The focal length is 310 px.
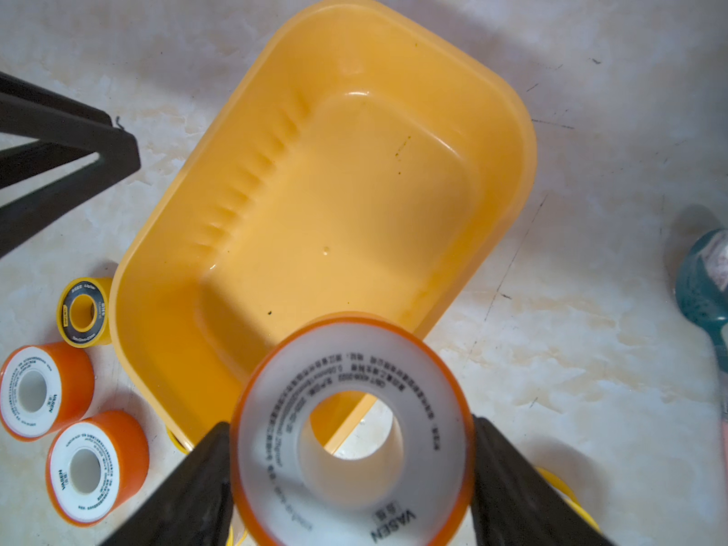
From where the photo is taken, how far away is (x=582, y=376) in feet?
0.652

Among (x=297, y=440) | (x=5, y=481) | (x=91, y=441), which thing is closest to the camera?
(x=297, y=440)

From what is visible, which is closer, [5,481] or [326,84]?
[326,84]

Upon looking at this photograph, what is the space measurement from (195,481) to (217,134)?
0.585ft

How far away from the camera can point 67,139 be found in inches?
4.54

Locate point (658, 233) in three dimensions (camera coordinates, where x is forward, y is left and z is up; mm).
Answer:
(196, -180, 23)

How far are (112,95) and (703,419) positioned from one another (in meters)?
0.499

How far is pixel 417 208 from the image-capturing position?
21.9 cm

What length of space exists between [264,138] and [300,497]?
0.200 metres

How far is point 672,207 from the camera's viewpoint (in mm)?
196

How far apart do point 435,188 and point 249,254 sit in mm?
150

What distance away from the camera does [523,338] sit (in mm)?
205

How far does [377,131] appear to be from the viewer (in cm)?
22.7

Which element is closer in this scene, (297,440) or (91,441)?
(297,440)

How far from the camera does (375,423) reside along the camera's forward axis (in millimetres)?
217

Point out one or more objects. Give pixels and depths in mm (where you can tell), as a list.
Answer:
- teal spoon (715,283)
- black-ringed spool (84,311): 251 mm
- white-faced tape spool (351,369): 99 mm
- storage box (324,203): 231 mm

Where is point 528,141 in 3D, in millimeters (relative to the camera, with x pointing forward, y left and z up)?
(158, -83, 63)

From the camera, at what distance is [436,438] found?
0.099 m
